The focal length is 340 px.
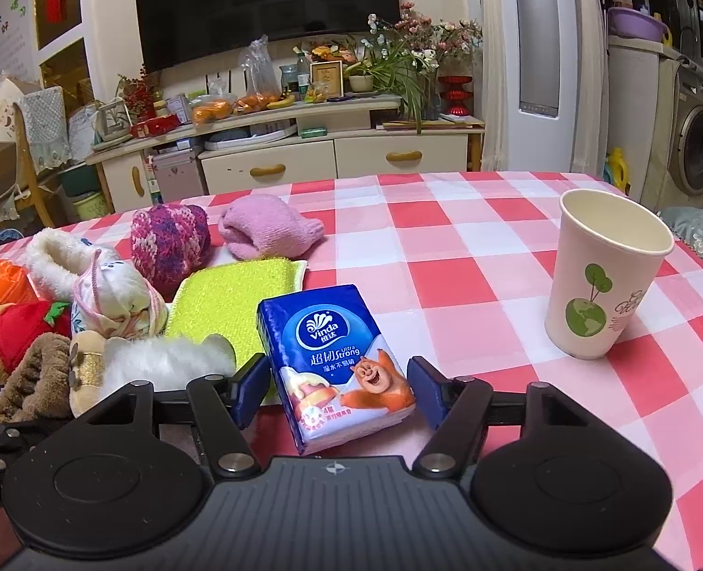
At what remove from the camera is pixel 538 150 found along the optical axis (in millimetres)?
1097

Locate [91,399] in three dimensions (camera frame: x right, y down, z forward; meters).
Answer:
(-0.117, 0.053, 0.117)

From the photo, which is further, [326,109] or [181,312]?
[326,109]

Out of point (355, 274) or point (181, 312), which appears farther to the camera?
point (355, 274)

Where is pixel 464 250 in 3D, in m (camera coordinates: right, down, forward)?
(0.092, -0.028, 0.268)

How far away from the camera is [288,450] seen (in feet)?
0.47

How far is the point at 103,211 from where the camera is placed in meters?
1.36

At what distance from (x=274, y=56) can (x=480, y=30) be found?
0.88 m

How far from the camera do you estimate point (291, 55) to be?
4.046 ft

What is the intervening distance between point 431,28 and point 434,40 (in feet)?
0.24

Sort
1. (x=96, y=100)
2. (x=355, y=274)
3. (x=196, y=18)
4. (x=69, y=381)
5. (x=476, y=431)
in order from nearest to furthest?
(x=476, y=431) → (x=69, y=381) → (x=355, y=274) → (x=196, y=18) → (x=96, y=100)

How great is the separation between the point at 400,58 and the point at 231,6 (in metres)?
0.77

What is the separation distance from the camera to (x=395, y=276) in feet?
0.81

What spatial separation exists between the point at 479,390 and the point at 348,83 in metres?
1.41

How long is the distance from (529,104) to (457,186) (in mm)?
1029

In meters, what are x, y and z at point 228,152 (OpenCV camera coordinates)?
(-0.474, -0.519, 1.206)

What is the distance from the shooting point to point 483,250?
0.27 m

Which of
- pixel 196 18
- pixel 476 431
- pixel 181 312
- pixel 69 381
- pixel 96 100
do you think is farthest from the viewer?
pixel 96 100

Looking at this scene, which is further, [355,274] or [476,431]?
[355,274]

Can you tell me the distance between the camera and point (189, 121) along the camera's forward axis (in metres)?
1.23

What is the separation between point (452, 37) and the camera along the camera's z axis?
1.09 meters

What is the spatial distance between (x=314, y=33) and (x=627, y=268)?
1501 millimetres

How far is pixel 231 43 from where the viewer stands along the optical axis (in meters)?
1.15
